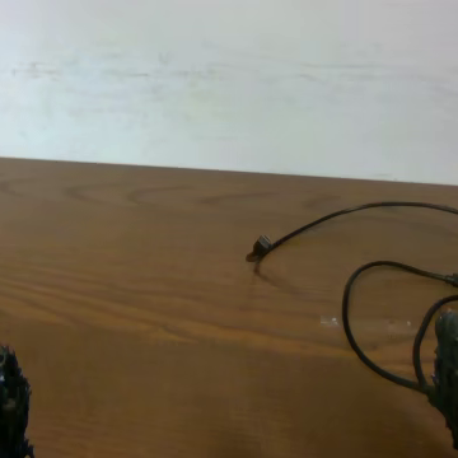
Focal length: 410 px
Q1. For alignment with the small plug near (262, 246), is a rightward move of the end effector required? (Y/N)
A1. Y

Q2. How far is the small plug near (262, 246) from me, looking through this camera? No need to be exact.
A2. 436 millimetres

